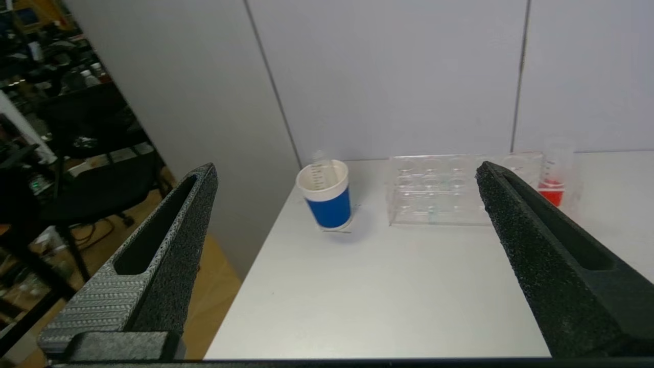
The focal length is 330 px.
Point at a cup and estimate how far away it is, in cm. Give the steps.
Location: (328, 201)
Edges: (306, 201), (348, 191)
Span in the image = sqrt((348 - 306)^2 + (201 - 191)^2) = 43 px
Actual span: about 6.7 cm
Distance from the camera = focal length * actual span / span in the image = 330 * 6.7 / 43 = 51.4 cm
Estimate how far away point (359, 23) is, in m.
0.499
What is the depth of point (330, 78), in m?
0.574
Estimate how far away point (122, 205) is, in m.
1.404
